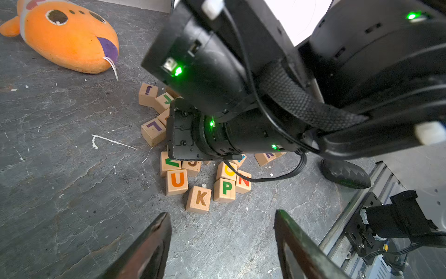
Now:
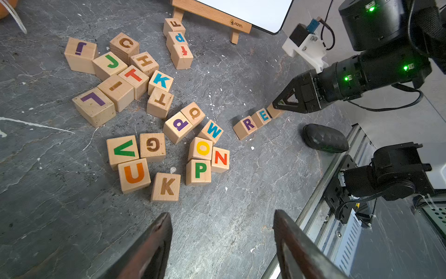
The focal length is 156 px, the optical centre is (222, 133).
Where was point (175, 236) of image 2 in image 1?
[203, 243]
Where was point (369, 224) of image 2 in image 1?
[401, 272]
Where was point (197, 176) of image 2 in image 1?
[224, 193]
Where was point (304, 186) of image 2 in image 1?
[322, 218]
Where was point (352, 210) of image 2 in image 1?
[379, 252]
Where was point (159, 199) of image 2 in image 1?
[194, 207]
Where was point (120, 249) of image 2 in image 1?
hidden
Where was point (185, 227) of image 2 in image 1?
[211, 237]
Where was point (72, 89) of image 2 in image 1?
[138, 117]
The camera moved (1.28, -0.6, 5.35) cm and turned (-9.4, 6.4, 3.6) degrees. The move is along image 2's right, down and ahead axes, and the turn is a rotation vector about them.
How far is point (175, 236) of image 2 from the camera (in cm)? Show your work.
Match in image 1: (203, 243)
Lens distortion: small, but non-square pixels can throw off triangulation
Estimated depth: about 20.2 cm
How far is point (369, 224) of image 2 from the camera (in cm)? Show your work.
Match in image 1: (401, 272)
Lens distortion: small, but non-square pixels can throw off triangulation
Estimated depth: about 39.3 cm
